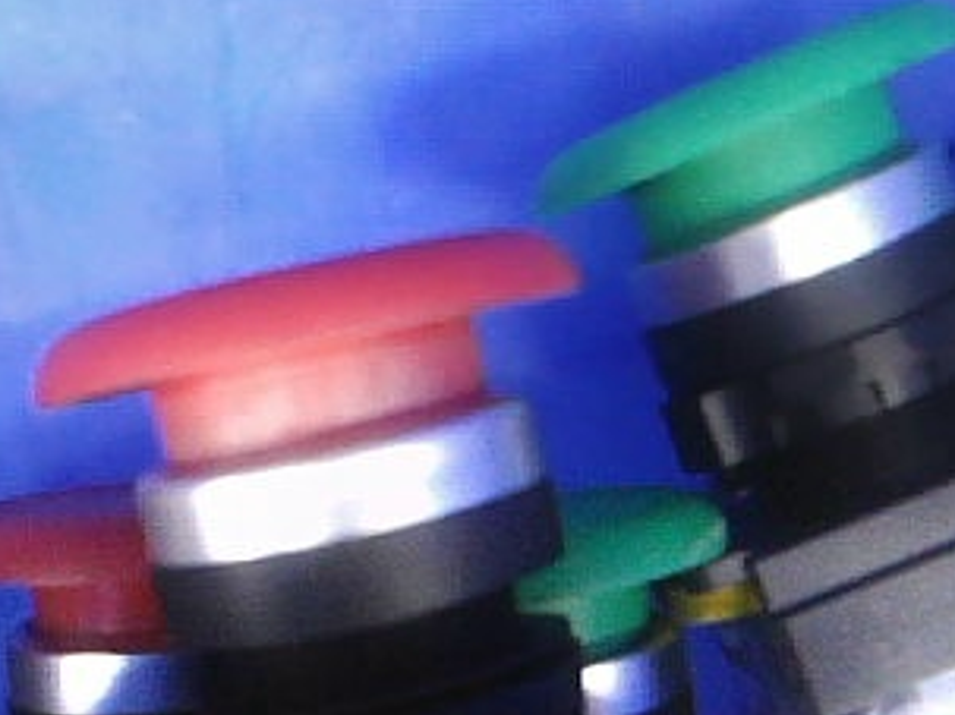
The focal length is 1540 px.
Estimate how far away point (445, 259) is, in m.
0.095
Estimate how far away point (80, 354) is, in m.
0.098
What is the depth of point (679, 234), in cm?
13.5
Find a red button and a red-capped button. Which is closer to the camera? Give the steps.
Red button: at (70, 546), depth ~ 12.3 cm
Red-capped button: at (323, 351), depth ~ 9.7 cm
Depths: 9.7 < 12.3
Answer: red-capped button
